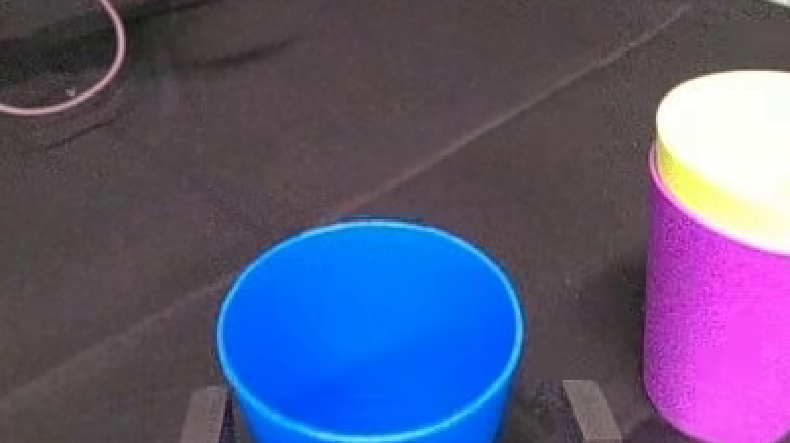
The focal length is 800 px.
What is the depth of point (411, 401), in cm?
21.9
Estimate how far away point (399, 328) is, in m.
0.208
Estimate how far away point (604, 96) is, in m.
0.397
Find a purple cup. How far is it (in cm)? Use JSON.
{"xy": [750, 326], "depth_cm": 19.4}
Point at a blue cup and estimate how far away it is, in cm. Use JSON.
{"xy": [370, 334], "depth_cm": 21.0}
